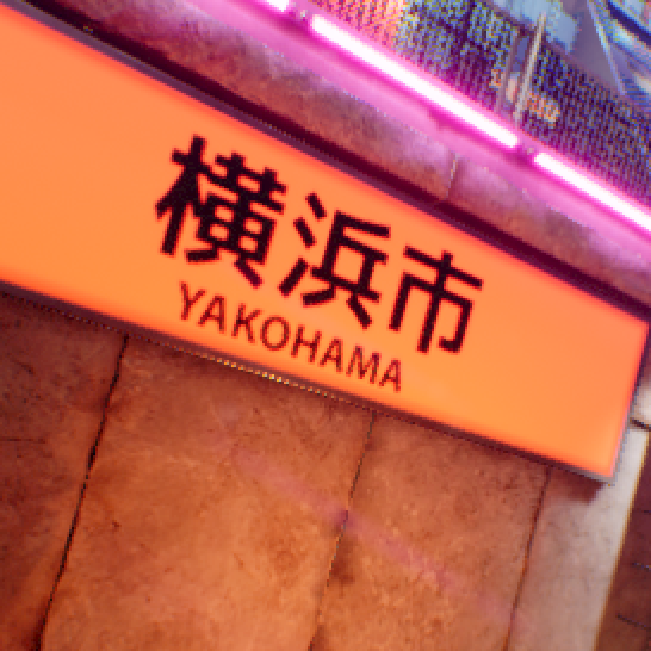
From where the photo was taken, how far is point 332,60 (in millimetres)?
6311

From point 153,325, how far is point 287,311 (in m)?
0.97

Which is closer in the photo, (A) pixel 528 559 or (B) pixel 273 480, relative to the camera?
(B) pixel 273 480

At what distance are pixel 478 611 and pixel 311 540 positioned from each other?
1861 millimetres

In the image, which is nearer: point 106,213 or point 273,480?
point 106,213

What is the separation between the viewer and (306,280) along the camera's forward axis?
5.63 m

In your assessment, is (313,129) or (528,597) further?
(528,597)

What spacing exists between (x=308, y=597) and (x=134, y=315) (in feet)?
8.27

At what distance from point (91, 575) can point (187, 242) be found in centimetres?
232

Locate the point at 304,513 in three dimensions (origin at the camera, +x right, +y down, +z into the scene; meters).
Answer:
(-0.16, 1.47, 5.73)

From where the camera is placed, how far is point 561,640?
22.8 feet

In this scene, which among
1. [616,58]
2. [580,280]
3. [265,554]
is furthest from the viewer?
[616,58]

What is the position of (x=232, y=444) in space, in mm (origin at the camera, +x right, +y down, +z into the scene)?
(-663, 889, 5485)

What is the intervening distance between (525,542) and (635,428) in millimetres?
1727

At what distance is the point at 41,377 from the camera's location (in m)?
4.92

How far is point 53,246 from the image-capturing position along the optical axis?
4837mm

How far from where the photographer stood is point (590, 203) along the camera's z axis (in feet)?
25.0

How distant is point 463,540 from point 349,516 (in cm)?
120

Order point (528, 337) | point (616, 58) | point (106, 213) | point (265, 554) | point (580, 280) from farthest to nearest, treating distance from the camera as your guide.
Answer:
point (616, 58)
point (580, 280)
point (528, 337)
point (265, 554)
point (106, 213)

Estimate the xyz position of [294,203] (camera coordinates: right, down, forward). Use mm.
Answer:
(-206, -826, 5601)

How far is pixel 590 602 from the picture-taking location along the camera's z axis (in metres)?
7.15

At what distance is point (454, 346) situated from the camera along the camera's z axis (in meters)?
6.23

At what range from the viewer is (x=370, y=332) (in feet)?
19.3
